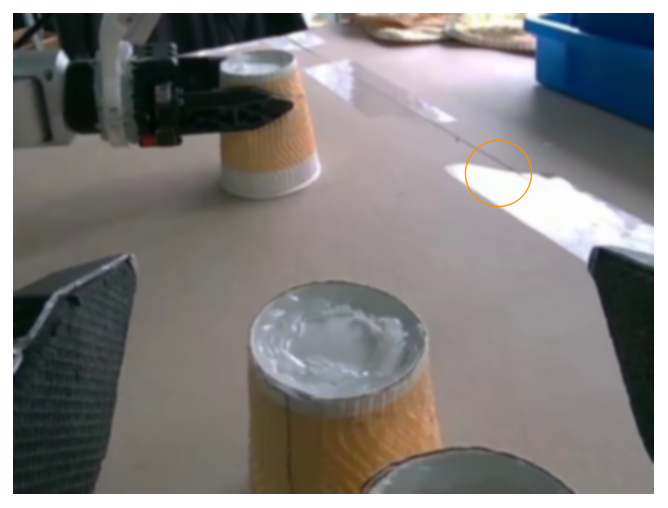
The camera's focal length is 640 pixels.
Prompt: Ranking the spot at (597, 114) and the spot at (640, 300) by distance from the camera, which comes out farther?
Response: the spot at (597, 114)

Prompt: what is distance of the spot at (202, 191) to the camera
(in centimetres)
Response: 44.0 cm

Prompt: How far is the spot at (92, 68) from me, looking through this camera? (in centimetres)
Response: 38.3 cm

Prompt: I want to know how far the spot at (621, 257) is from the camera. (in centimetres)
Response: 9.4 cm

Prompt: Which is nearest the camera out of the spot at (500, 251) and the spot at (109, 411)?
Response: the spot at (109, 411)

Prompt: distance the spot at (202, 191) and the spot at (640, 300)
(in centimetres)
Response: 37.9 cm

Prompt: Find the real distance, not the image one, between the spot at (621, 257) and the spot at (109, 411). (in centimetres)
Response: 7.6 cm

